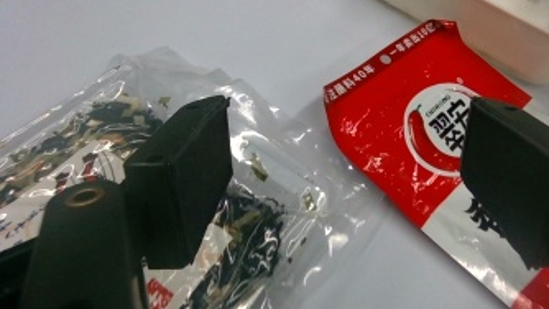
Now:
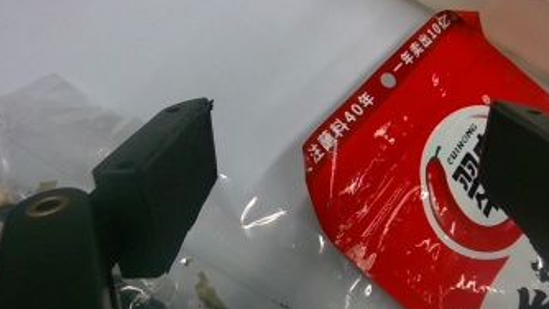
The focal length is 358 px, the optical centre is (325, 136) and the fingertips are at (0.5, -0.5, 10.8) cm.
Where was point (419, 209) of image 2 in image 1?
[401, 138]
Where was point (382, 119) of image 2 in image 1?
[379, 82]
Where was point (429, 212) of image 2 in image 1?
[409, 142]
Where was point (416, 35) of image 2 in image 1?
[408, 34]
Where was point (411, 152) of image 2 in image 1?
[399, 104]
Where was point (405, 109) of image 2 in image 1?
[397, 78]
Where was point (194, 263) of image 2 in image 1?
[250, 147]
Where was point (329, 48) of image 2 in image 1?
[347, 44]
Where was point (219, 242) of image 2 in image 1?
[266, 141]
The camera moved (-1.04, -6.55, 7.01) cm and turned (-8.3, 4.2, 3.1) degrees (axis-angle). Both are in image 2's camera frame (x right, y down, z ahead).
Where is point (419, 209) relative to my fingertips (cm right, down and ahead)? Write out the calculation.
Same point in image 1: (401, 138)
Lens distortion: small
Without the rotation = (401, 138) rotated by (8.3, -4.2, -3.1) degrees = (373, 83)
Parallax in y = 83 - 209 = -126 px
Pixels from centre = 83 - 136 = -53 px
Depth = (focal length * move down - pixels from centre * move ahead) / parallax = (358 * (-6.55) - (-53) * 7.01) / (-126) = (-2344.9 - (-371.53)) / (-126) = -1973.37 / (-126) = 15.7 cm
Right of the camera = (x - centre x) * depth / focal length = (419 - 325) * 15.7 / 358 = 4.1 cm
Down from the camera = (y - centre y) * depth / focal length = (209 - 136) * 15.7 / 358 = 3.2 cm
From the fingertips = (right, down, depth) - fingertips = (4.1, 3.2, 15.7) - (0.5, -0.5, 10.8) = (3.6, 3.7, 4.9) cm
Between the fingers? no
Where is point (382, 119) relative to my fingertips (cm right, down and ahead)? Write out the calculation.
Same point in image 1: (379, 82)
Lens distortion: small
Without the rotation = (379, 82) rotated by (8.3, -4.2, -3.1) degrees = (349, 26)
Parallax in y = 26 - 119 = -93 px
Pixels from centre = 26 - 136 = -110 px
Depth = (focal length * move down - pixels from centre * move ahead) / parallax = (358 * (-6.55) - (-110) * 7.01) / (-93) = (-2344.9 - (-771.1)) / (-93) = -1573.8 / (-93) = 16.9 cm
Right of the camera = (x - centre x) * depth / focal length = (382 - 325) * 16.9 / 358 = 2.7 cm
Down from the camera = (y - centre y) * depth / focal length = (119 - 136) * 16.9 / 358 = -0.8 cm
From the fingertips = (right, down, depth) - fingertips = (2.7, -0.8, 16.9) - (0.5, -0.5, 10.8) = (2.2, -0.3, 6.1) cm
Between the fingers? no
